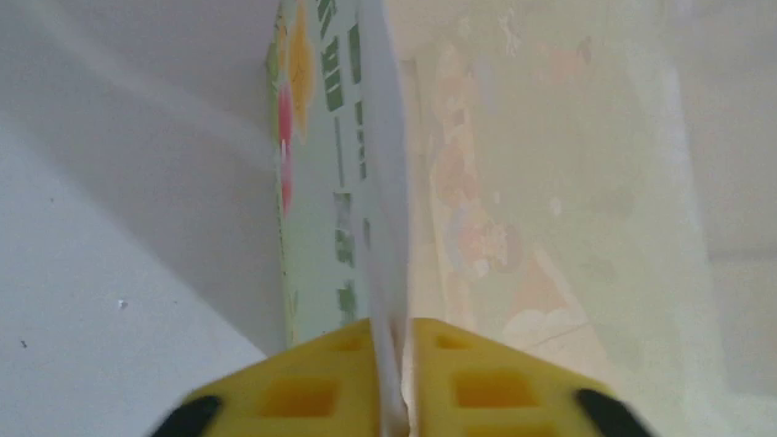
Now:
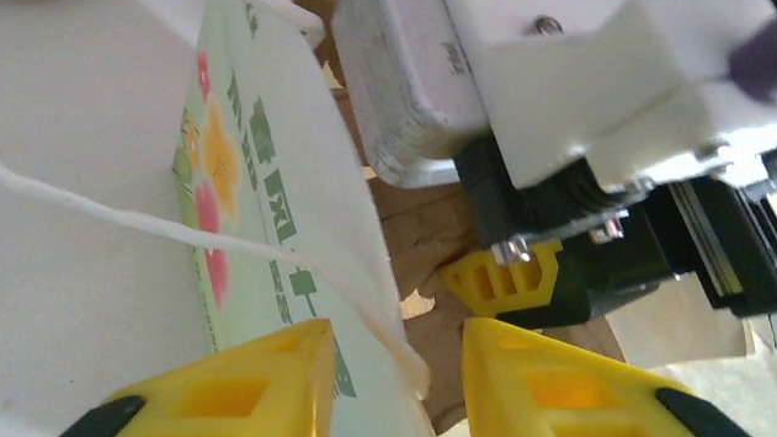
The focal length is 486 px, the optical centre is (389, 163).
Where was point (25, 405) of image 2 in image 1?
[134, 309]
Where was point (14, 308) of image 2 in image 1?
[145, 220]
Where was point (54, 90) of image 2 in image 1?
[226, 21]
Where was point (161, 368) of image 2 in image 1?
[249, 316]
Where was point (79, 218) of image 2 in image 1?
[216, 153]
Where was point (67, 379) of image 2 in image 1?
[170, 298]
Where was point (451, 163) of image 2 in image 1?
moved
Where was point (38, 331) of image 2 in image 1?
[159, 248]
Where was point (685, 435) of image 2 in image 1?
on the gripper
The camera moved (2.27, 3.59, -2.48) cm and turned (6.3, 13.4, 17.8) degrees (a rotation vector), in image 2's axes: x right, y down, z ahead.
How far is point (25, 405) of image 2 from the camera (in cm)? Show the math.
In image 1: (134, 309)
Lens distortion: small
Corrected for the turn = (134, 309) rotated by (-6.3, -13.4, -17.8) degrees = (31, 507)
Parallax in y = 507 - 405 = 102 px
Pixels from centre = 507 - 163 = 344 px
Depth = (focal length * move down - pixels from centre * move ahead) / parallax = (486 * 3.59 - 344 * (-2.48)) / 102 = (1744.74 - (-853.12)) / 102 = 2597.86 / 102 = 25.5 cm
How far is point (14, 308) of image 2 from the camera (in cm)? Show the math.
In image 1: (145, 220)
Lens distortion: small
Corrected for the turn = (145, 220) rotated by (-6.3, -13.4, -17.8) degrees = (18, 395)
Parallax in y = 395 - 308 = 87 px
Pixels from centre = 395 - 163 = 232 px
Depth = (focal length * move down - pixels from centre * move ahead) / parallax = (486 * 3.59 - 232 * (-2.48)) / 87 = (1744.74 - (-575.36)) / 87 = 2320.1 / 87 = 26.7 cm
